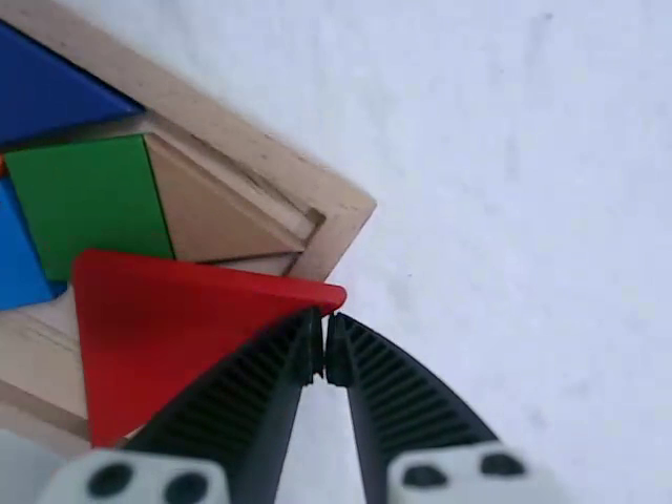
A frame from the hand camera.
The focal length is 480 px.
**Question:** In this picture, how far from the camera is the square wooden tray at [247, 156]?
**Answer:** 12.6 cm

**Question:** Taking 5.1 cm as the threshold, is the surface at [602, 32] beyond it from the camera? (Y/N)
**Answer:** Y

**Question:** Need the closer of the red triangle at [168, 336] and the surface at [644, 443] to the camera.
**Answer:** the red triangle at [168, 336]

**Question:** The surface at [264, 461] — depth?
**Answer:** 8.9 cm

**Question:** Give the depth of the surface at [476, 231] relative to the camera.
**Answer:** 13.6 cm

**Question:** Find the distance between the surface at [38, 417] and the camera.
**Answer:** 16.1 cm

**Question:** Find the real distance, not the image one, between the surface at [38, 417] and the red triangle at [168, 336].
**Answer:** 6.9 cm

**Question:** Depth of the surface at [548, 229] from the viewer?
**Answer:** 13.6 cm

